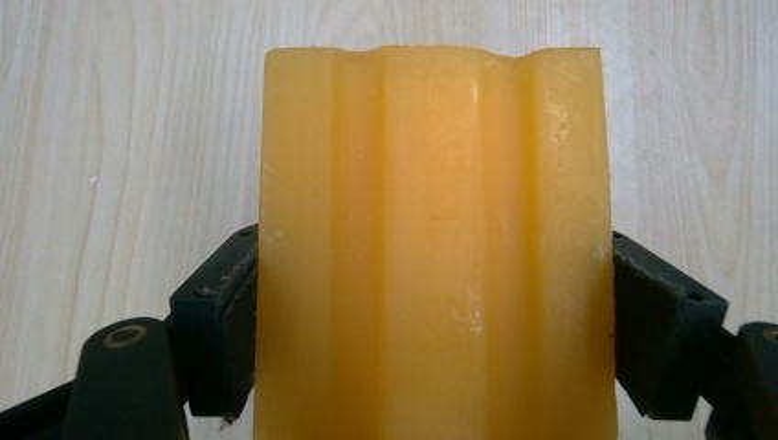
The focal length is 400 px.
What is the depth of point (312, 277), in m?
0.074
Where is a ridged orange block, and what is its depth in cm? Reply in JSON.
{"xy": [435, 308], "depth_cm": 7.1}
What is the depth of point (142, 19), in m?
0.206
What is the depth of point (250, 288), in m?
0.076
